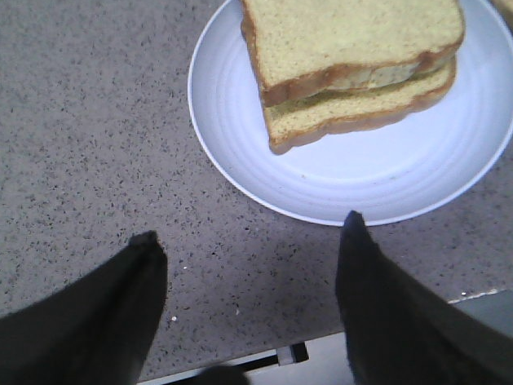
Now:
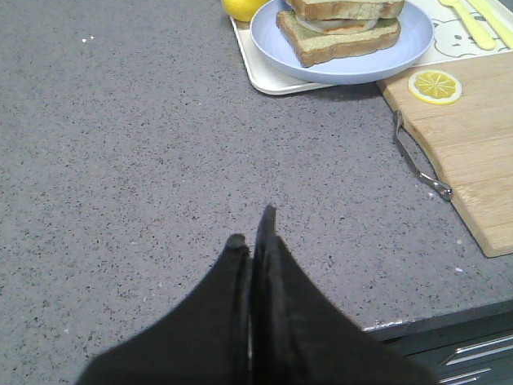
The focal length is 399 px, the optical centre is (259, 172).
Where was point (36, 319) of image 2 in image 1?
hidden
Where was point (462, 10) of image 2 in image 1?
out of view
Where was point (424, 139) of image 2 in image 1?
out of view
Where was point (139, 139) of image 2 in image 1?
[142, 64]
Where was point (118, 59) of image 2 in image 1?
out of view
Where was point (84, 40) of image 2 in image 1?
out of view
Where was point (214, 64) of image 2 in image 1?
out of view
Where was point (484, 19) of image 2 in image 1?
out of view
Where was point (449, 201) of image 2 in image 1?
out of view
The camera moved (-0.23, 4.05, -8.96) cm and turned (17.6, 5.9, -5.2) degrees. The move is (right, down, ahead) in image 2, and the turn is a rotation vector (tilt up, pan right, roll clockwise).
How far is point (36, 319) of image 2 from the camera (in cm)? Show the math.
In image 1: hidden, so can't triangulate
Depth by eye ≈ 31.7 cm
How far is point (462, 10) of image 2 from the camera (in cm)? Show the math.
In image 1: out of view, so can't triangulate
Depth by eye ≈ 56.8 cm
